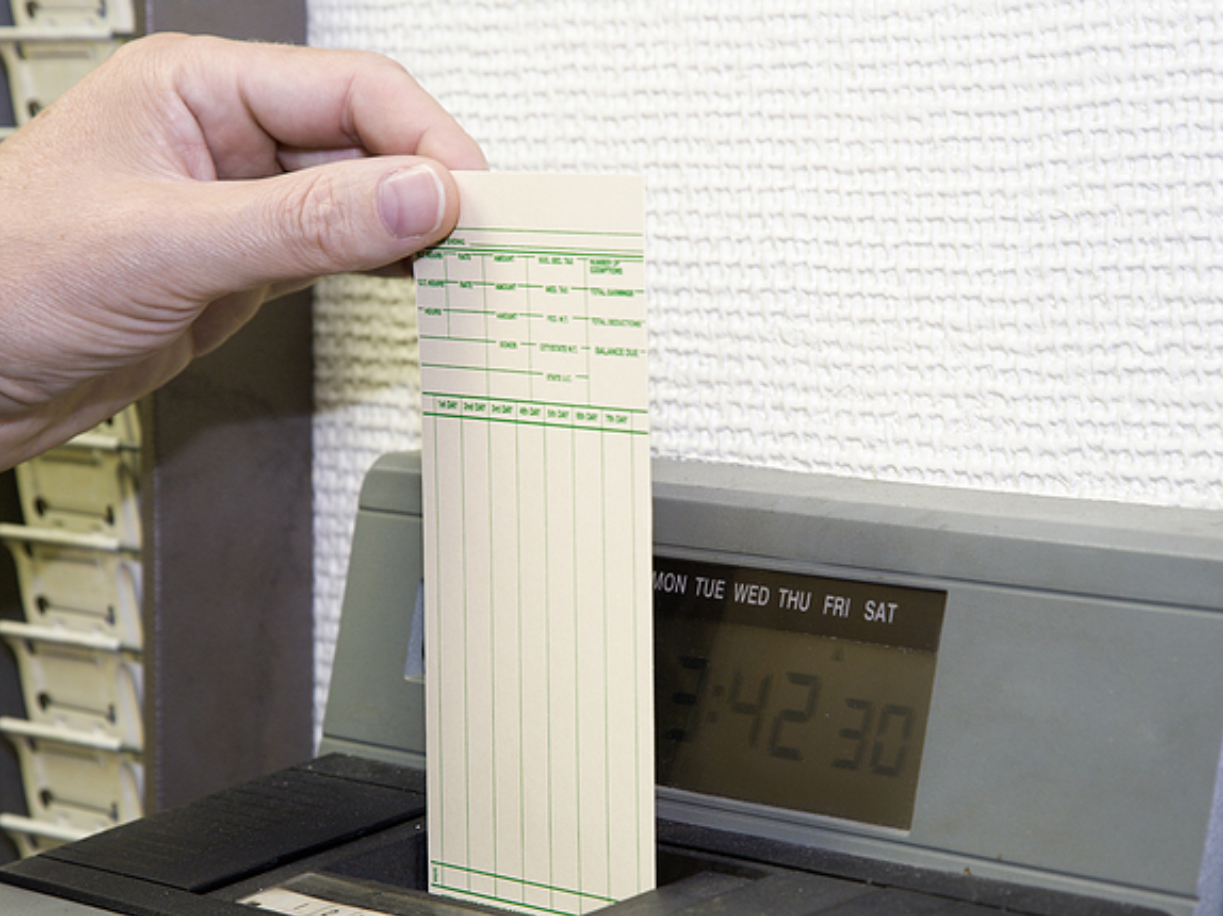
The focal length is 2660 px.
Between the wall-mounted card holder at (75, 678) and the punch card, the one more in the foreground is the punch card.
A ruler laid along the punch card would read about nineteen centimetres.
